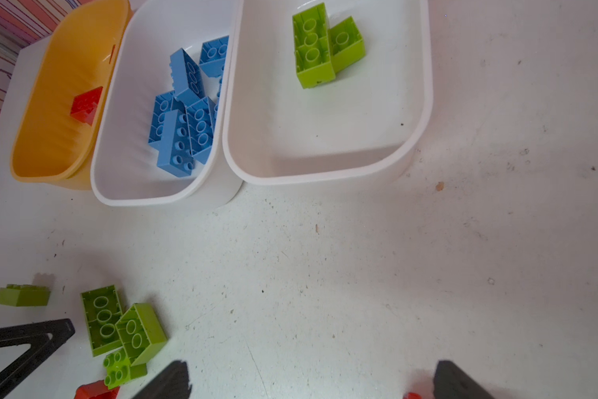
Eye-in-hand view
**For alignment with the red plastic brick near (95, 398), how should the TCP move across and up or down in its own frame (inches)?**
Left: 8.4 in, down: 7.2 in.

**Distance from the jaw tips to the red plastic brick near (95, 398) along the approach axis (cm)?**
10.6 cm.

